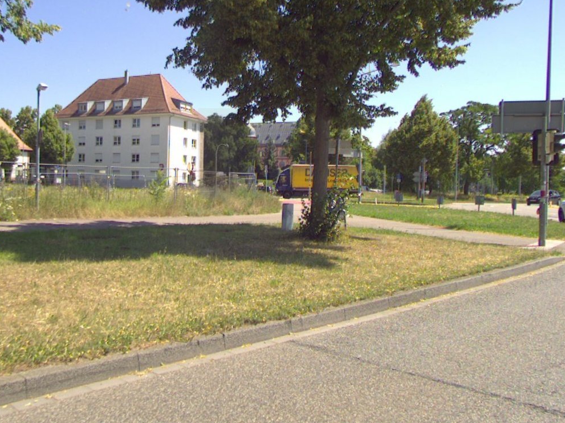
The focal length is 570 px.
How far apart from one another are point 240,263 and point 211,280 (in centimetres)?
152

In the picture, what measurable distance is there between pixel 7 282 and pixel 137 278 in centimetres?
178

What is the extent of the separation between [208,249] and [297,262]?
2.81m

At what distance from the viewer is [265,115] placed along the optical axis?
16.8 meters

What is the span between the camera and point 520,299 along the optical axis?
846cm

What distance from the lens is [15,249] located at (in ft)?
35.5

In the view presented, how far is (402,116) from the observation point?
234 ft

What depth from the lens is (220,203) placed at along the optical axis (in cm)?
2581

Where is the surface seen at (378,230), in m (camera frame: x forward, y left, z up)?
(18.47, -2.87, -0.58)

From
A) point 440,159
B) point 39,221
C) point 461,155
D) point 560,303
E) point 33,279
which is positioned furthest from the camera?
point 461,155

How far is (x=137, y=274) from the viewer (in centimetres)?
815

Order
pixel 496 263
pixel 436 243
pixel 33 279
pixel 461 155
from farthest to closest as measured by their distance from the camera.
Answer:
pixel 461 155, pixel 436 243, pixel 496 263, pixel 33 279

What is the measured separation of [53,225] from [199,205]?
34.4 feet

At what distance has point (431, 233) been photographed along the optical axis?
63.9 feet

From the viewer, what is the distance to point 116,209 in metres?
20.6

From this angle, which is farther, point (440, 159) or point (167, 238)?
point (440, 159)

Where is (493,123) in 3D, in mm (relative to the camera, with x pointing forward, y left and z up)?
(23697, -7989, 3294)

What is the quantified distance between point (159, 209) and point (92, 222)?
4.60 m

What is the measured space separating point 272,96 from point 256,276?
9301mm

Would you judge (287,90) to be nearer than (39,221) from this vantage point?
Yes

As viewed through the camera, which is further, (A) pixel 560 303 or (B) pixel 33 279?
(A) pixel 560 303

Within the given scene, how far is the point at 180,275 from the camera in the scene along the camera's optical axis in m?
8.18

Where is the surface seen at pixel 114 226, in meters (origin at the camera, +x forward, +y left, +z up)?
(15.52, 4.75, -0.43)
